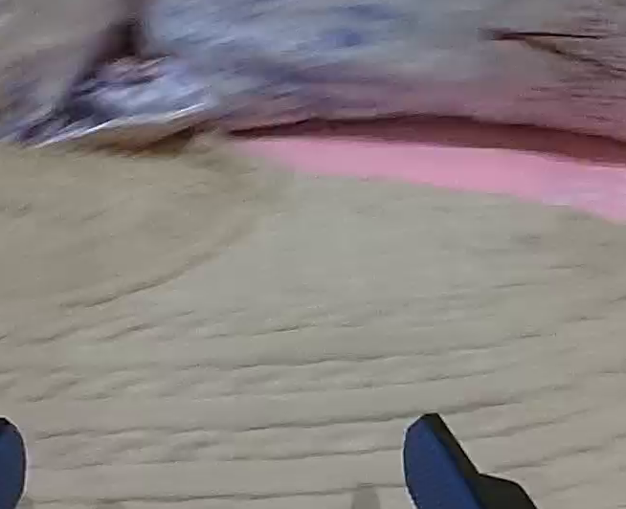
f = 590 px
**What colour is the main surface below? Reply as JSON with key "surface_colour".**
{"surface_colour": "beige"}

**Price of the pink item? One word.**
Unknown

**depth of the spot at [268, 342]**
18.4 cm

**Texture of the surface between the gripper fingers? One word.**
Ridged

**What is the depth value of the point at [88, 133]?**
24.3 cm

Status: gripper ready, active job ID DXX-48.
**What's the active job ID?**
It's DXX-48.

